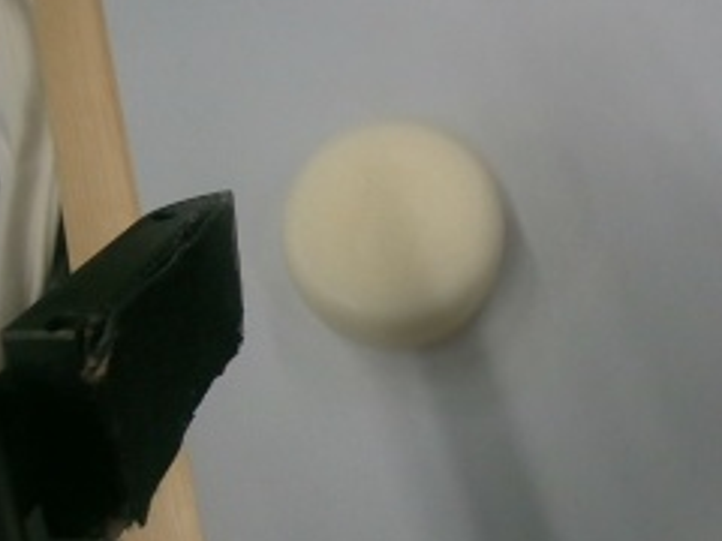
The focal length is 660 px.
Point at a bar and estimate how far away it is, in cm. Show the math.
Location: (398, 232)
Endpoints: (395, 124), (395, 347)
Size in the image = 347 − 124 = 223 px
Real size ≈ 6.4 cm
Depth = focal length × real size ÷ size in the image = 660 × 6.4 ÷ 223 = 18.9 cm
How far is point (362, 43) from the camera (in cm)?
24.6
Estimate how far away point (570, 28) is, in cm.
24.9
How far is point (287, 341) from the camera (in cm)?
20.5
